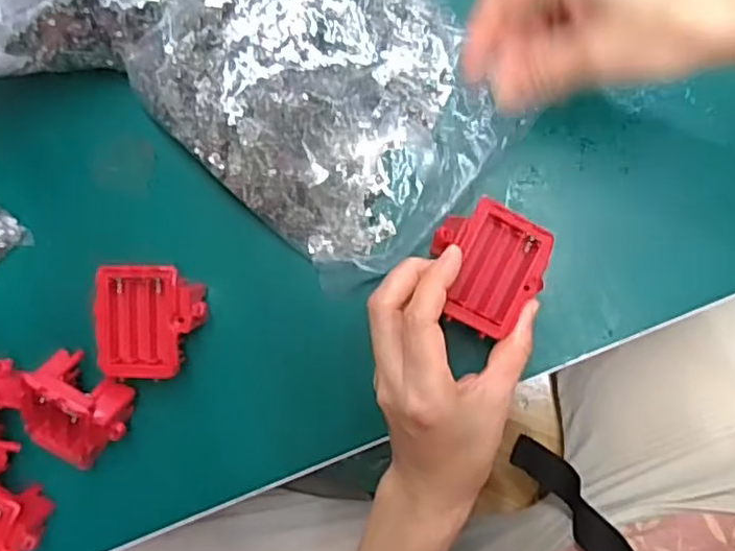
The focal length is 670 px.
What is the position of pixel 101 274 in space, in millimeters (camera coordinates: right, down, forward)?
(-157, -1, 395)

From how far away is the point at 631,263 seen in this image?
16.04 inches

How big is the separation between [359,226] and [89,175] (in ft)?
0.614

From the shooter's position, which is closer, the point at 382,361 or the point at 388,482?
the point at 382,361

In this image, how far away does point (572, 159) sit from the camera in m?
0.402

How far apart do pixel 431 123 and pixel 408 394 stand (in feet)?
0.554

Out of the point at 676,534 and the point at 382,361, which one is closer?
the point at 382,361

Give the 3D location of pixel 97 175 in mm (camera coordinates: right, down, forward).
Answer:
(-181, -67, 442)

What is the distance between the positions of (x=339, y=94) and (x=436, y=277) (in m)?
0.136

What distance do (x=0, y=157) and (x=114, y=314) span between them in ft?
0.500

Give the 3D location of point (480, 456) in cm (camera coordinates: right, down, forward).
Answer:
(5.9, 9.4, 36.3)

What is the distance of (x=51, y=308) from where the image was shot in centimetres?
44.7

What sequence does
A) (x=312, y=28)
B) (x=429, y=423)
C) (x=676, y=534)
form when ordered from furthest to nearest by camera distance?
1. (x=676, y=534)
2. (x=312, y=28)
3. (x=429, y=423)

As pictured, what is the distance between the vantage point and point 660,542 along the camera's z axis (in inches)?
16.75

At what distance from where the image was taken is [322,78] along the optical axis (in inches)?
15.64

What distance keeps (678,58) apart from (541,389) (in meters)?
0.380

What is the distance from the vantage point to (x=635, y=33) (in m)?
0.281

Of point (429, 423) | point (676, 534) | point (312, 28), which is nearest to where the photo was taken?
point (429, 423)

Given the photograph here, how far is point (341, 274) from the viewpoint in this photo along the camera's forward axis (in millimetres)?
413

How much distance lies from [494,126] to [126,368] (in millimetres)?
260

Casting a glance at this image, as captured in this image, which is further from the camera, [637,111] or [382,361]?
[637,111]

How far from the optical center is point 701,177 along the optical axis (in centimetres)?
40.0

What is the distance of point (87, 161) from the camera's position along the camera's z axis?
0.443m
